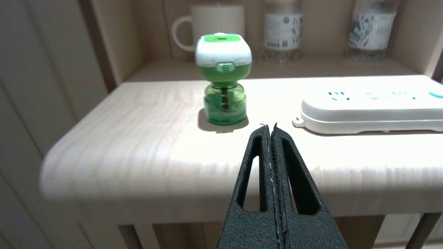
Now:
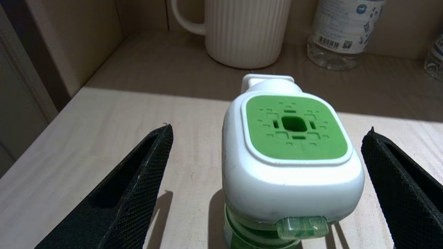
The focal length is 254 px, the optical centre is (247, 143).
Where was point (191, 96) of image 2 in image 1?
[188, 80]
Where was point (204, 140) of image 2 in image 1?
[196, 93]
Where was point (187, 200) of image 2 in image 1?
[187, 111]
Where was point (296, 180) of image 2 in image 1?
[219, 47]
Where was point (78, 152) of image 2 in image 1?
[126, 102]
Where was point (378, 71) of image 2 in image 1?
[313, 61]
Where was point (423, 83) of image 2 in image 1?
[344, 63]
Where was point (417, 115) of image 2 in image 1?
[334, 75]
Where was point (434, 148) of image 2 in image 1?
[339, 85]
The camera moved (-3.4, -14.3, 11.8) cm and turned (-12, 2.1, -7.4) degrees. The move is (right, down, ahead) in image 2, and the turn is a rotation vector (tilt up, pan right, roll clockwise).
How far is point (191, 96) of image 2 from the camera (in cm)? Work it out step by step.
In image 1: (188, 80)
Lens distortion: small
With the camera's turn undone = (188, 80) rotated by (12, -2.1, 7.4) degrees = (186, 10)
Disparity in y = 10 - 96 = -86 px
Pixels from centre = 10 - 143 = -133 px
Depth = (focal length * move down - pixels from centre * move ahead) / disparity = (254 * (-14.3) - (-133) * 11.8) / (-86) = (-3632.2 - (-1569.4)) / (-86) = -2062.8 / (-86) = 24.0 cm
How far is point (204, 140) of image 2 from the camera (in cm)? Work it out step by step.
In image 1: (196, 93)
Lens distortion: small
With the camera's turn undone = (196, 93) rotated by (12, -2.1, 7.4) degrees = (193, 26)
Disparity in y = 26 - 140 = -114 px
Pixels from centre = 26 - 143 = -117 px
Depth = (focal length * move down - pixels from centre * move ahead) / disparity = (254 * (-14.3) - (-117) * 11.8) / (-114) = (-3632.2 - (-1380.6)) / (-114) = -2251.6 / (-114) = 19.8 cm
